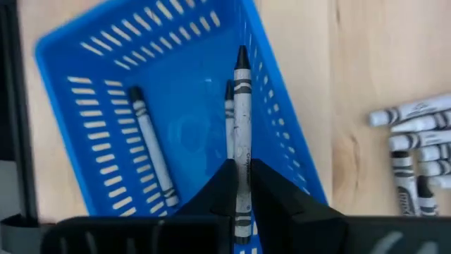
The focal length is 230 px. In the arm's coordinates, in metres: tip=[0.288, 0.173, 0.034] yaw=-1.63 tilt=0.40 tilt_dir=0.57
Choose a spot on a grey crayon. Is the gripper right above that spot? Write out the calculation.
Grey crayon: pixel (242, 134)
Going straight down, the gripper lands at: (256, 153)
Gap right in the picture: about -0.001 m
Gap up in the picture: about 0.016 m
Picture right, in the arm's axes = (cos(yaw), sin(yaw)) = (cos(-1.63), sin(-1.63)) = (-0.059, -0.998)
Picture up, in the arm's axes = (-sin(yaw), cos(yaw)) = (0.998, -0.059)
Move = gap right * picture right + gap up * picture up = -0.001 * (-0.059, -0.998) + 0.016 * (0.998, -0.059) = (0.016, 0.000) m
Target = tip + move = (0.288, 0.173) + (0.016, 0.000) = (0.304, 0.173) m
Distance to move = sqrt(0.016^2 + 0.000^2) = 0.016 m
Lined up (within 0.02 m)? 0.016 < 0.02, so yes
